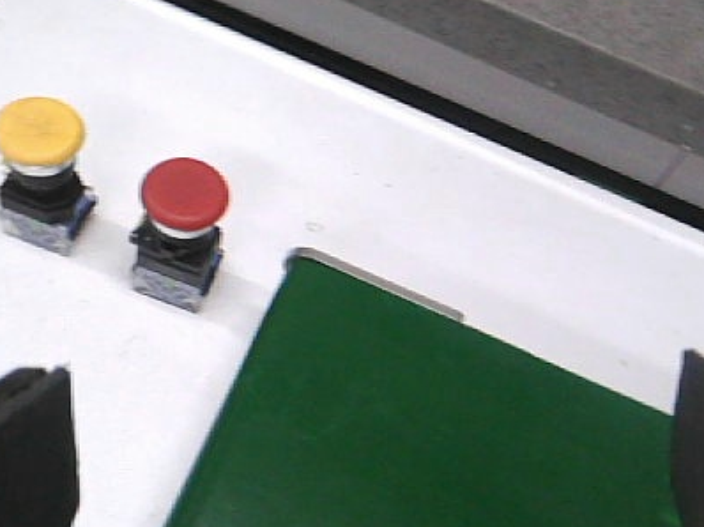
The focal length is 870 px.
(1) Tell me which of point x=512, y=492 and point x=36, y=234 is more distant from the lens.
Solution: Point x=36, y=234 is further away.
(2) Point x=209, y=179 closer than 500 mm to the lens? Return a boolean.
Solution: True
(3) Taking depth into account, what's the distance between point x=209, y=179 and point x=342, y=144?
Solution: 144 mm
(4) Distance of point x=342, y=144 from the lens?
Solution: 509 mm or so.
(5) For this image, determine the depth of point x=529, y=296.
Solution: It's about 478 mm away.
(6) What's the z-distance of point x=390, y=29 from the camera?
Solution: Estimated at 505 mm.
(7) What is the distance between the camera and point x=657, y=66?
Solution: I'd say 459 mm.
